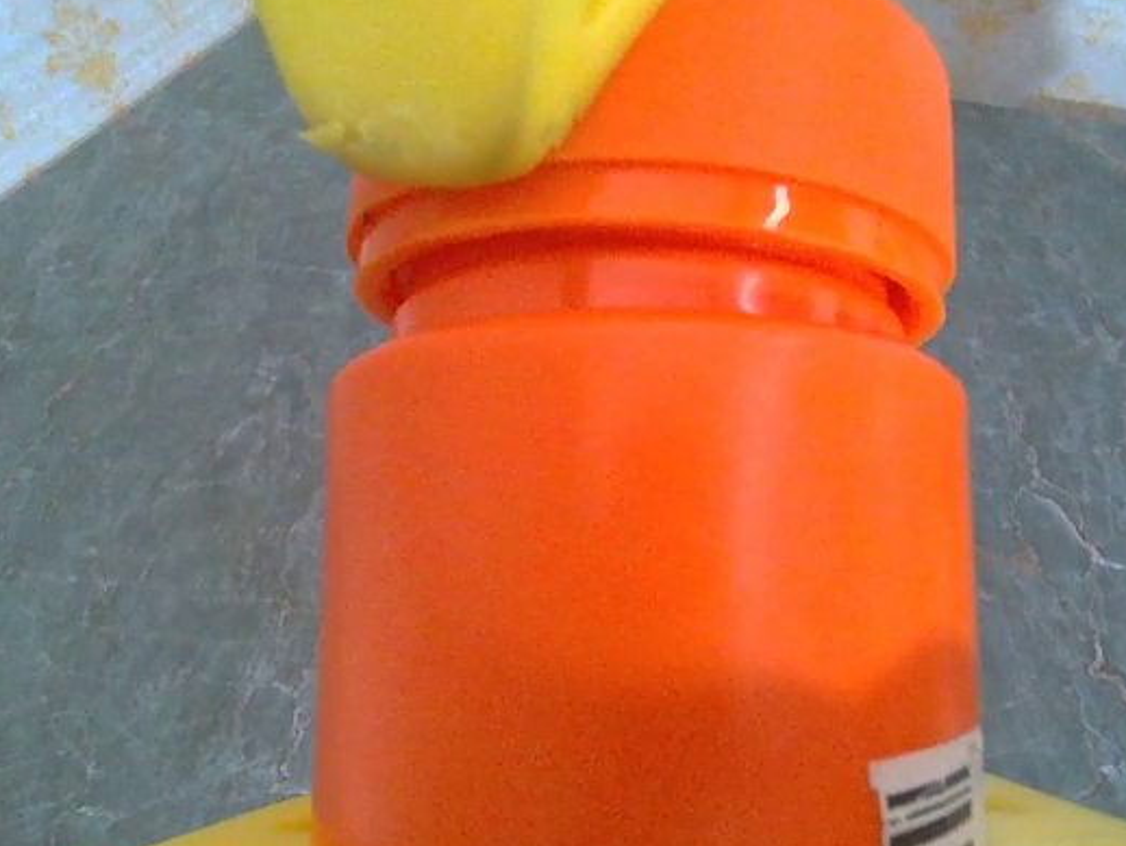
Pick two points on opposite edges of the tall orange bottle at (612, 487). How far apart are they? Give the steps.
Actual size ≈ 4.6 cm
Edge pixels: (329, 487), (968, 487)
Size in the image = 968 − 329 = 639 px
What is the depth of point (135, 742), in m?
0.269
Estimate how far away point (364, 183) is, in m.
0.062
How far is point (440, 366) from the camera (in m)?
0.053
